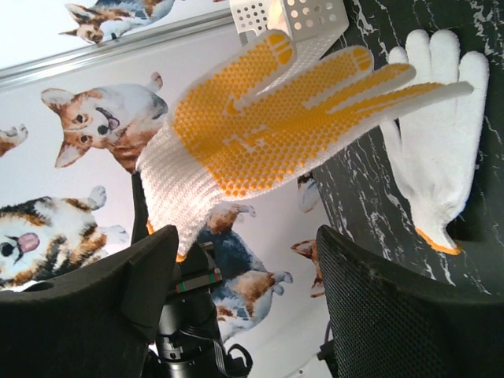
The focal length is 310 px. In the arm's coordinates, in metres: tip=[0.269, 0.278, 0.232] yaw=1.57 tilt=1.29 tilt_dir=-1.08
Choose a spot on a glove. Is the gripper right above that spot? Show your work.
Glove: at (231, 143)
Where the gripper would land: right of the picture
Gap right in the picture ≈ -0.059 m
Gap up in the picture ≈ -0.031 m
Picture right, in the arm's axes = (cos(yaw), sin(yaw)) = (cos(1.57), sin(1.57)) = (0.001, 1.000)
Picture up, in the arm's axes = (-sin(yaw), cos(yaw)) = (-1.000, 0.001)
Move = gap right × picture right + gap up × picture up = -0.059 × (0.001, 1.000) + (-0.031) × (-1.000, 0.001) = (0.031, -0.059) m
Target = tip + move = (0.269, 0.278) + (0.031, -0.059) = (0.300, 0.219) m
Length of the move = √(0.031² + (-0.059)²) = 0.067 m
Lined up (within 0.02 m)? 0.067 ≥ 0.02, so no
